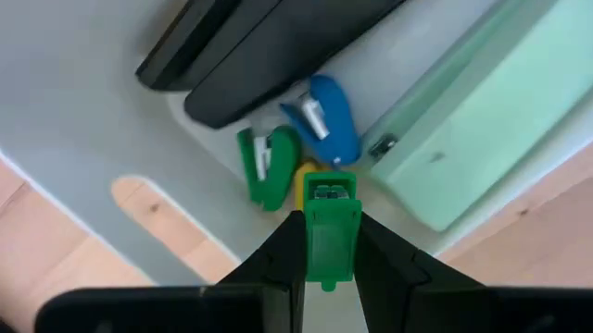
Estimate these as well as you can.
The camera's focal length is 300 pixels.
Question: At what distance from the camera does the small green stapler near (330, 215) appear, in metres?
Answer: The small green stapler near (330, 215) sits about 0.090 m away.

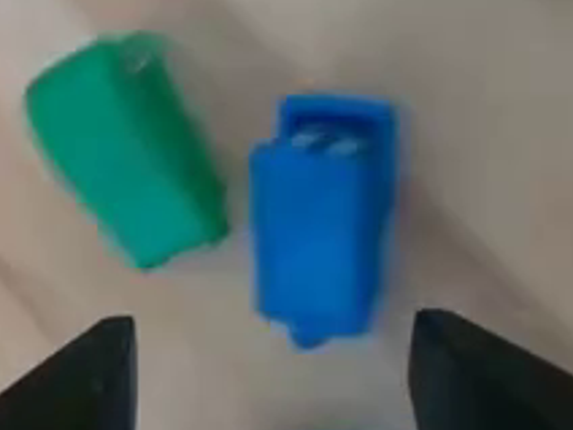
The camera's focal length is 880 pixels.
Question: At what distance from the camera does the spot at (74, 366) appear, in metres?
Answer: The spot at (74, 366) sits about 0.086 m away.

